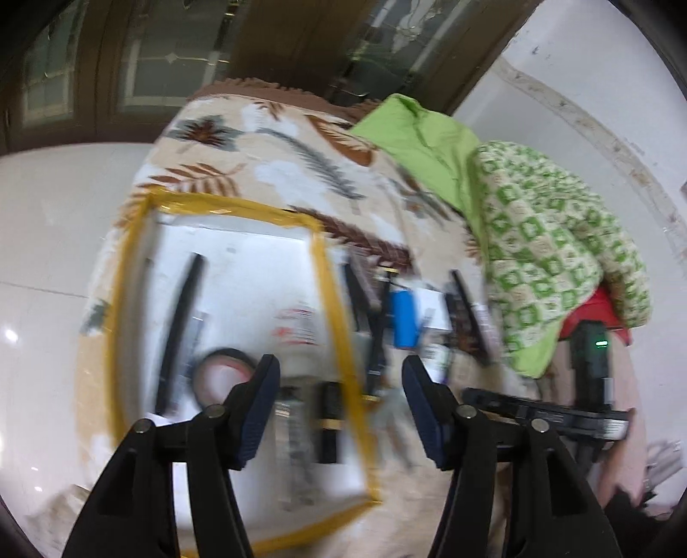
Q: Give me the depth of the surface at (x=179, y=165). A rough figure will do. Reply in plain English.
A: Looks like 28 centimetres.
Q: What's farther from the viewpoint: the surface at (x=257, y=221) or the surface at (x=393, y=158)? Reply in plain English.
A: It would be the surface at (x=393, y=158).
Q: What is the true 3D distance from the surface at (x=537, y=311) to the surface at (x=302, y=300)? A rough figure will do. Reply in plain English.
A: About 37 centimetres, straight-line.
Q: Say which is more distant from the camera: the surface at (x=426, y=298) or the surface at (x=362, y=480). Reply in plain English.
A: The surface at (x=426, y=298) is the farther one.
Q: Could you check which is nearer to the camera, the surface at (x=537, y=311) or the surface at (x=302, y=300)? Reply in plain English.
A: The surface at (x=302, y=300) is closer.
